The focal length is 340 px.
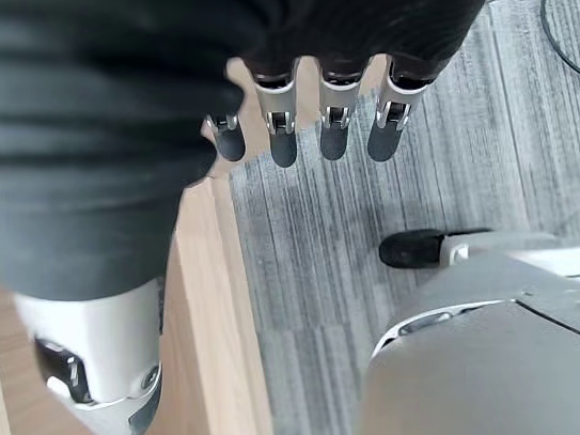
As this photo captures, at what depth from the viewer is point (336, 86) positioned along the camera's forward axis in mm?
144

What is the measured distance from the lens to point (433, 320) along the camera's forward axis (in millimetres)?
154

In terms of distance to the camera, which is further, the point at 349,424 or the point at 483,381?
the point at 349,424

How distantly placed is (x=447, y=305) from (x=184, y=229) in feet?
2.012

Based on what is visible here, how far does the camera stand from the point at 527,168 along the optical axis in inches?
21.12

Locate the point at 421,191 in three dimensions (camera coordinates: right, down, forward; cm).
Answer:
(22.3, -4.3, 59.0)

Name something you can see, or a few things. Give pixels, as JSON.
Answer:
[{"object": "grey carpet", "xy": [336, 247]}]

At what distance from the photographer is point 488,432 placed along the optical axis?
8.2cm

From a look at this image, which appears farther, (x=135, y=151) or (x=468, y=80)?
(x=468, y=80)

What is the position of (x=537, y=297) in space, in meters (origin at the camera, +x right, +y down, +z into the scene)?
(0.109, 0.036, 0.154)

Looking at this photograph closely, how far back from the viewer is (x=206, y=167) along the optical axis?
0.061 metres

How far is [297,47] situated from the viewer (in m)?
0.086

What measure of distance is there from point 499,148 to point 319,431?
604 millimetres

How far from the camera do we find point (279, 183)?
27.40 inches

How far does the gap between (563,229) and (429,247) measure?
0.601 ft

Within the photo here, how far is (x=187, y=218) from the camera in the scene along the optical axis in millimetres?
697

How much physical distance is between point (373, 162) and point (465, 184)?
0.151 metres

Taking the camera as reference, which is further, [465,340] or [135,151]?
[465,340]
